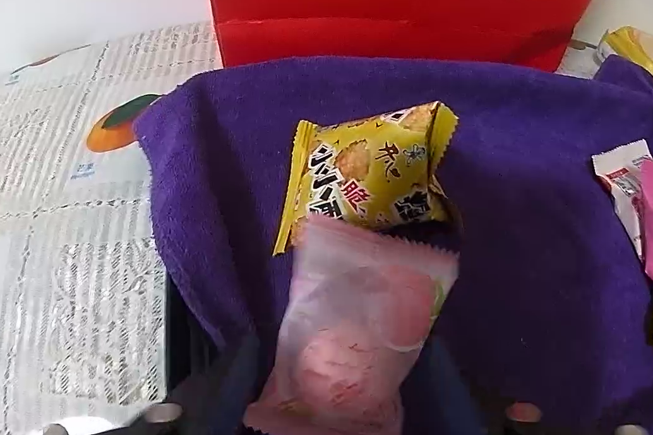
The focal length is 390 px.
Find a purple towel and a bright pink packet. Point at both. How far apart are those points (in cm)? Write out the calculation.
Purple towel: pixel (546, 317), depth ≈ 15.7 cm
Bright pink packet: pixel (367, 295), depth ≈ 11.0 cm
Difference across the image ≈ 8.8 cm
Depth difference = 15.7 - 11.0 = 4.7 cm
Total distance = sqrt(difference across the image^2 + depth difference^2) = sqrt(8.8^2 + 4.7^2) = 10.0 cm
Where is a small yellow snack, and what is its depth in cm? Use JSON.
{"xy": [360, 172], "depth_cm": 13.9}
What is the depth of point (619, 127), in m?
0.214
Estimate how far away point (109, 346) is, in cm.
14.1
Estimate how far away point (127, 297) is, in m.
0.152
